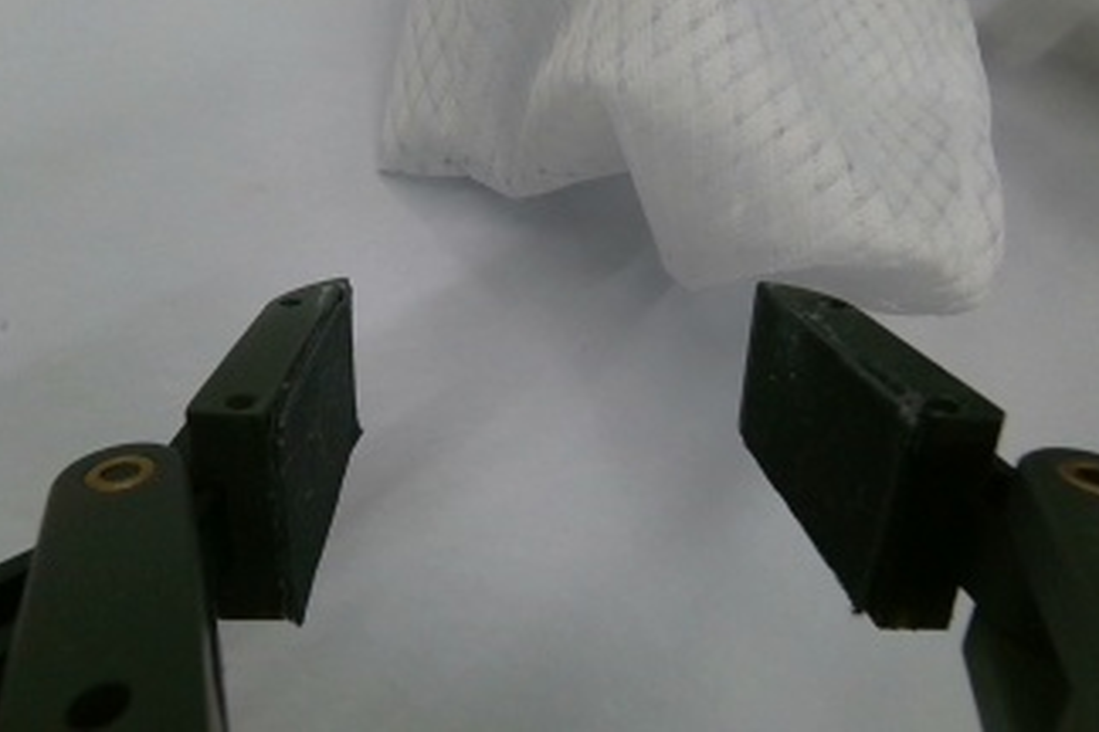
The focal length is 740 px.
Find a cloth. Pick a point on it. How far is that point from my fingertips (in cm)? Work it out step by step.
Where the fingertips would meet: pixel (544, 338), depth ~ 11.2 cm
Cloth: pixel (730, 59), depth ~ 12.0 cm
Forward = object depth - fingertip depth = 12.0 - 11.2 = 0.8 cm
Right of the fingertips ~ 3.2 cm
Down from the fingertips ~ -4.6 cm
Total distance = sqrt(forward**2 + right**2 + down**2) = sqrt(0.8**2 + 3.2**2 + (-4.6)**2) = 5.7 cm
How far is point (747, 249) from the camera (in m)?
0.128
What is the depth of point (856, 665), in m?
0.158
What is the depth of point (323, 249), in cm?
16.4
